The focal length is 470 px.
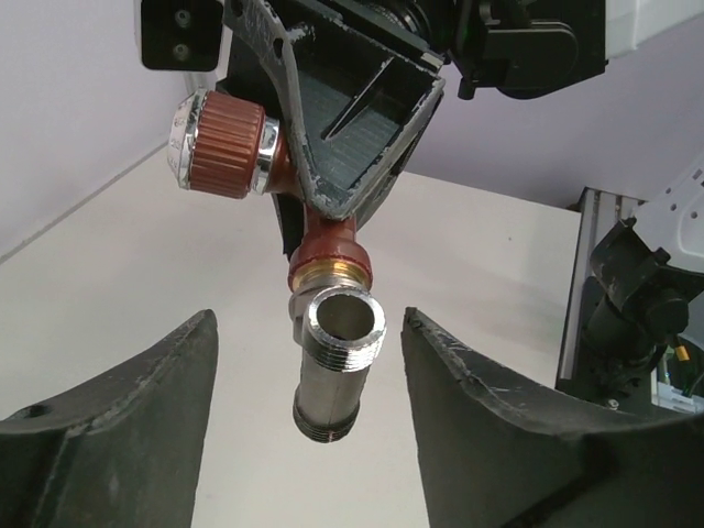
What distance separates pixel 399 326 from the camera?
0.56 meters

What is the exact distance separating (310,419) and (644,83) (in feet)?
2.33

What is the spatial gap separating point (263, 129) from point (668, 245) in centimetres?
38.4

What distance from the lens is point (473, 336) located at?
55.0cm

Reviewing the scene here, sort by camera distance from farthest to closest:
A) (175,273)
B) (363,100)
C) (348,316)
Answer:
(175,273)
(363,100)
(348,316)

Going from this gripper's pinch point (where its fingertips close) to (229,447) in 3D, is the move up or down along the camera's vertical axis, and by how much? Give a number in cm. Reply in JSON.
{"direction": "down", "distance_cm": 15.5}

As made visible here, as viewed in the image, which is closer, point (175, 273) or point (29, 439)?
point (29, 439)

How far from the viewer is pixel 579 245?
669 mm

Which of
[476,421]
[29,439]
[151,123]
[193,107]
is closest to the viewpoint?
[29,439]

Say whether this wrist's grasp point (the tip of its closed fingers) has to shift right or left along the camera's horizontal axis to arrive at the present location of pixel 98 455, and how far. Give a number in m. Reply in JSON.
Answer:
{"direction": "left", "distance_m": 0.023}

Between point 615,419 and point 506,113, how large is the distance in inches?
29.36

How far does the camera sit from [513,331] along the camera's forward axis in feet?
1.82

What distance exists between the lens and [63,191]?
2.323 feet

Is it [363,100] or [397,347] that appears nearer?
[363,100]

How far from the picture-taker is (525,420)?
6.8cm

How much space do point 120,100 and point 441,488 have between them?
2.773ft

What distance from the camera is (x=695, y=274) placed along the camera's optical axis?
0.42 metres

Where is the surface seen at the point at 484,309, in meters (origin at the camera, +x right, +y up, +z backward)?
(0.157, -0.055, -0.579)

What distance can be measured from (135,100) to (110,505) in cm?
87.2

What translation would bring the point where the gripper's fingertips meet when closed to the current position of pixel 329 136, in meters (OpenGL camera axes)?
(0.005, 0.065, -0.025)

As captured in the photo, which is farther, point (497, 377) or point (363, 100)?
point (363, 100)

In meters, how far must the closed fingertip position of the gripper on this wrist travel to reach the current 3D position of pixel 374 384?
0.37

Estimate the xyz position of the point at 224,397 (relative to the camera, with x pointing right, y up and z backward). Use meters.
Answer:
(-0.131, -0.138, -0.477)

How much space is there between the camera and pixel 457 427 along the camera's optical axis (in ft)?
0.31

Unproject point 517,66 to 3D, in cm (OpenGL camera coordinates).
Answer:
(8.9, 10.7, -26.3)

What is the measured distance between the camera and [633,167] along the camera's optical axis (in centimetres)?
72.5

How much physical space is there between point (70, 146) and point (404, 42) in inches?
27.06
